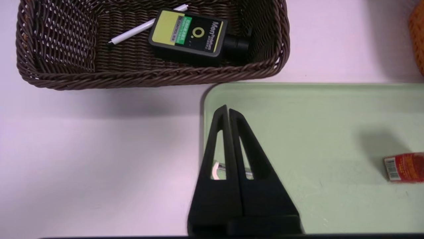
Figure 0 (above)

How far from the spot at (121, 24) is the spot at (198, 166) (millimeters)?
258

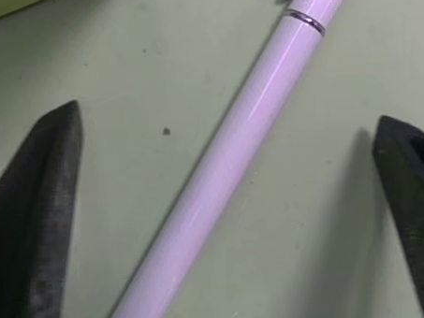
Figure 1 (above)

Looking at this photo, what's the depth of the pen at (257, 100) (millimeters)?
124

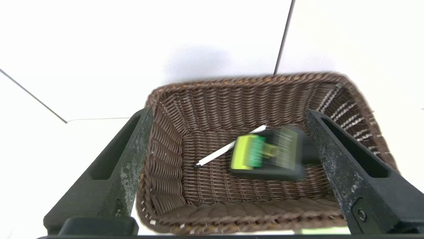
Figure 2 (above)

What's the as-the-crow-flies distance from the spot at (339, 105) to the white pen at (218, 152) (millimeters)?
195

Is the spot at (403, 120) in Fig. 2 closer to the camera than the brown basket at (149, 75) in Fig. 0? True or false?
False.

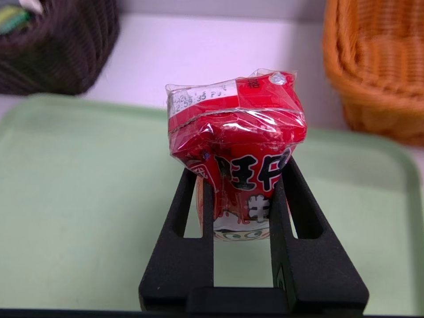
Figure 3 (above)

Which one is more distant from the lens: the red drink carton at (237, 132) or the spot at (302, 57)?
spot at (302, 57)

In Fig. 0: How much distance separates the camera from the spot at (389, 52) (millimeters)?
332

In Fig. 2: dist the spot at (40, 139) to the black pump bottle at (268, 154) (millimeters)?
409

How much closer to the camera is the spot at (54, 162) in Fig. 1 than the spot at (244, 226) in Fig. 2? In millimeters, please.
107

